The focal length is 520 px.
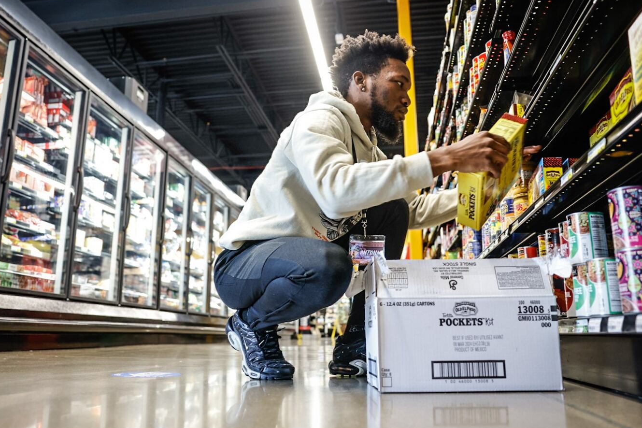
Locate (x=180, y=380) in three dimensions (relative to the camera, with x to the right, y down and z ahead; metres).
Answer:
(-0.55, 0.65, 2.02)

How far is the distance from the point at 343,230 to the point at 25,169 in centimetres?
338

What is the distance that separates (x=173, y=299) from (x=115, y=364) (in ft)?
15.5

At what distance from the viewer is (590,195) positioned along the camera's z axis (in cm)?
184

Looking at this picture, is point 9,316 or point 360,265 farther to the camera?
point 9,316

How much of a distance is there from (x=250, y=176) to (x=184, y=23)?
7.62 metres

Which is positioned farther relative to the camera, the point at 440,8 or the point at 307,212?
the point at 440,8

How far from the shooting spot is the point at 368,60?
2.40 m

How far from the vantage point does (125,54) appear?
905 centimetres

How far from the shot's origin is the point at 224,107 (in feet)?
37.2

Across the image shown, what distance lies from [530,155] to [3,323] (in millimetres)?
3595

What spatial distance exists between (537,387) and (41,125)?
4.40 metres

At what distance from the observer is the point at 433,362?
160 centimetres

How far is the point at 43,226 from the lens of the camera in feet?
14.8

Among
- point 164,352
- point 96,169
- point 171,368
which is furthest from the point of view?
point 96,169

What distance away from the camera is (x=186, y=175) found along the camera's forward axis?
7534 mm

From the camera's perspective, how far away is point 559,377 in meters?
1.61

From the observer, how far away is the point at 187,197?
7675mm

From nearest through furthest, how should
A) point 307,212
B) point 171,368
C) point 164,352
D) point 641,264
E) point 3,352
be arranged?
point 641,264, point 307,212, point 171,368, point 3,352, point 164,352

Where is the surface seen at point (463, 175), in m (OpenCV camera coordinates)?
(0.51, -0.14, 1.86)

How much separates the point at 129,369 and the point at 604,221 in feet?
7.23

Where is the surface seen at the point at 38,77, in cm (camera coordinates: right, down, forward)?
(-251, -121, 454)

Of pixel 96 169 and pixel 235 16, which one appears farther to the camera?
pixel 235 16
